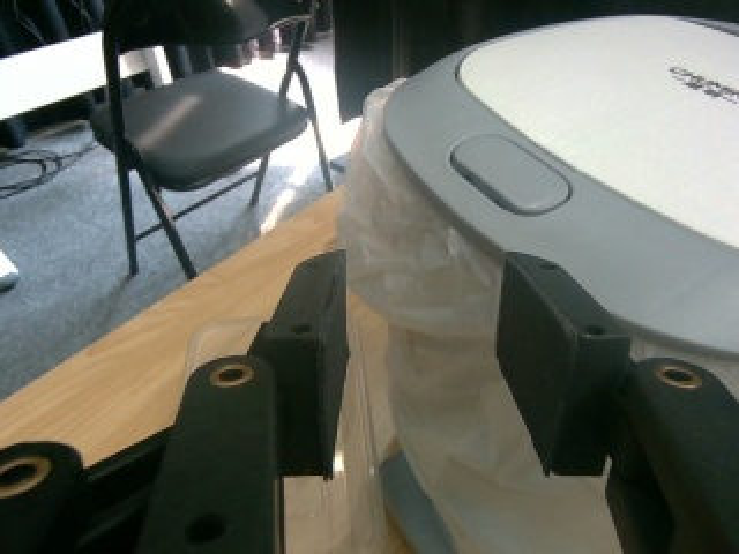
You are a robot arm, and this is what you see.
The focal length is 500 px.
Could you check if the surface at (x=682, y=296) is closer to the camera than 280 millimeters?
yes
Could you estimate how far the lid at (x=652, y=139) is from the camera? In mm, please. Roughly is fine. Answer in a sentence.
The depth is 156 millimeters.
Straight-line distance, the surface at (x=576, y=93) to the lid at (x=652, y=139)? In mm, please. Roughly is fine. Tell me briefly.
Close to 36 millimeters.
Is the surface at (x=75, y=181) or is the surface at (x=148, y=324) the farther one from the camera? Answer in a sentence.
My answer is the surface at (x=75, y=181).
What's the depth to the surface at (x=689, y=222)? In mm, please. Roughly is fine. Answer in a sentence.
It's about 128 millimeters away.
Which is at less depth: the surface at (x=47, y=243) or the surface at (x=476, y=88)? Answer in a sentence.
The surface at (x=476, y=88) is the nearer one.
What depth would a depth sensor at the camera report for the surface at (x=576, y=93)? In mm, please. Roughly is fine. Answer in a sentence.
It's 179 millimeters away.
